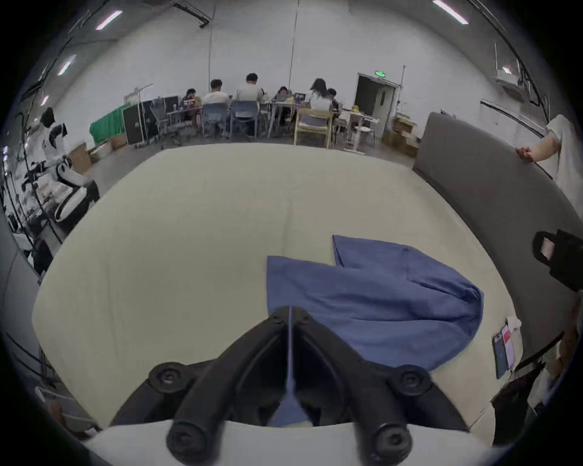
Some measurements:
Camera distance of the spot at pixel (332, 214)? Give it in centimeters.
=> 51 cm
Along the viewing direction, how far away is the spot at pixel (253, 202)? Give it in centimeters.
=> 53 cm
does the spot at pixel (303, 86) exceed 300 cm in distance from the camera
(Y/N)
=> Y
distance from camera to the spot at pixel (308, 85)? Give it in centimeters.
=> 396 cm
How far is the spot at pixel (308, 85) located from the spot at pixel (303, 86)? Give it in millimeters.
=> 163 mm
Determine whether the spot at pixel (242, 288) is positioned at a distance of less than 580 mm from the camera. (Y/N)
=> Y
